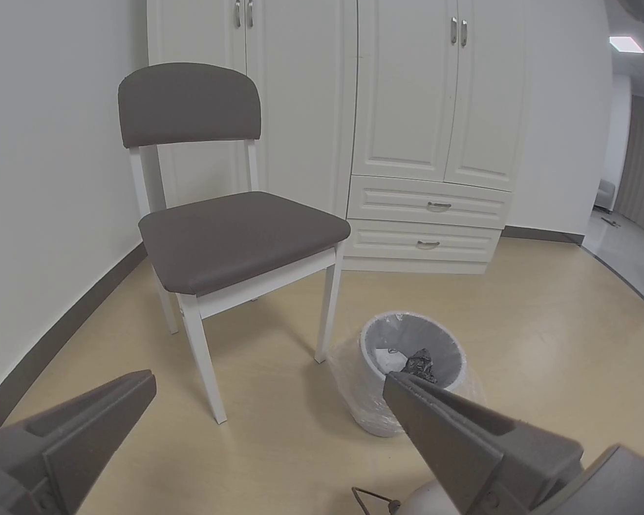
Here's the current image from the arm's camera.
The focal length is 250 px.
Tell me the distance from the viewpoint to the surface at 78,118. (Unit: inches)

21.7 in

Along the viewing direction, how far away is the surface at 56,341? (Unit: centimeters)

52.5 cm

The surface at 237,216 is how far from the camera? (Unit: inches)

20.6 in

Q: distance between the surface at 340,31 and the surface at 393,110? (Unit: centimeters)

33.9 cm

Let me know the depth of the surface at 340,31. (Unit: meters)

0.712 m

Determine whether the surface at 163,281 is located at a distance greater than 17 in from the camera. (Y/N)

N

